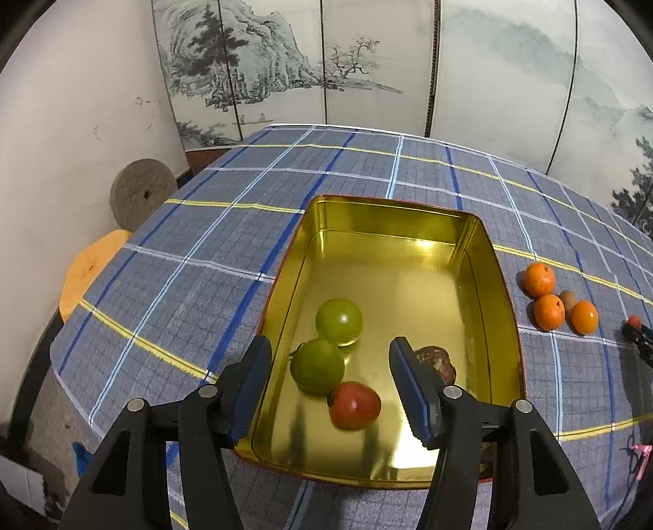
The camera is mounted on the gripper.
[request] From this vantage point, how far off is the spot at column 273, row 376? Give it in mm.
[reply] The spot at column 273, row 376 sits about 179 mm away.
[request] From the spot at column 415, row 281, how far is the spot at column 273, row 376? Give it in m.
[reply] Approximately 0.154 m.
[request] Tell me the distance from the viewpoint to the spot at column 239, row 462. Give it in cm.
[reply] The spot at column 239, row 462 sits about 13.3 cm away.
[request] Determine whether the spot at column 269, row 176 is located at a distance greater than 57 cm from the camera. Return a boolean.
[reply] false
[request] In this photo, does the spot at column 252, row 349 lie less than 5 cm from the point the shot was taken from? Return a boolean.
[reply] false
